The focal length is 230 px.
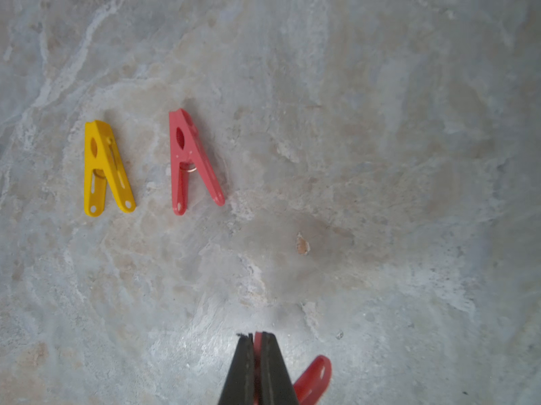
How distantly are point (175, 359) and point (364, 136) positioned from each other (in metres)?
0.18

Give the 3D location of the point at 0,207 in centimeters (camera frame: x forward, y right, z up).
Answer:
(16.4, -21.1, -0.3)

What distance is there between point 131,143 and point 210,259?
88mm

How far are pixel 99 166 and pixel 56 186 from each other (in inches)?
2.08

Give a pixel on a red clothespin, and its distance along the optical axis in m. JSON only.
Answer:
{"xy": [192, 161], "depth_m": 0.134}

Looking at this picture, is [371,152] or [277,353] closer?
[277,353]

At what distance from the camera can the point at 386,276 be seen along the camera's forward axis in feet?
0.42

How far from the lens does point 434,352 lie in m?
0.13

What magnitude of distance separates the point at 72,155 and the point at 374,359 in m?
0.23

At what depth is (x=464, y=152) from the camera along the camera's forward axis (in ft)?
0.40

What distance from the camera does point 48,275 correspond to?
0.16m

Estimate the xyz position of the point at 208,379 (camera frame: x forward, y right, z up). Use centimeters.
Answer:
(14.6, -4.2, -11.2)

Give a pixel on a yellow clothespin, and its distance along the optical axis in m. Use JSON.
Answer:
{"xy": [105, 168], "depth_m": 0.136}

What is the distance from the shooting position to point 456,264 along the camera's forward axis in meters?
0.12

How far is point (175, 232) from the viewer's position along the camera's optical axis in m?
0.14

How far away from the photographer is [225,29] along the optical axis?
0.443ft

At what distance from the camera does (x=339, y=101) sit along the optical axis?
0.13 m

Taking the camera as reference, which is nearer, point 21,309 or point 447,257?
point 447,257

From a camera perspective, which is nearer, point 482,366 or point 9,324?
point 482,366
